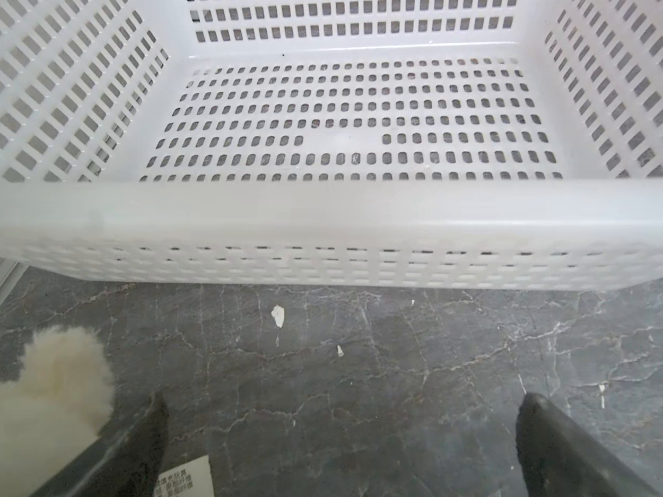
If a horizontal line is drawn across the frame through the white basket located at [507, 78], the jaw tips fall below it.
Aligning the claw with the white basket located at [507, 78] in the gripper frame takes 12 cm right and 6 cm up.
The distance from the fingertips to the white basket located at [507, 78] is 24 cm.
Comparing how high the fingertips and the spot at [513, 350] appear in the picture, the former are lower.
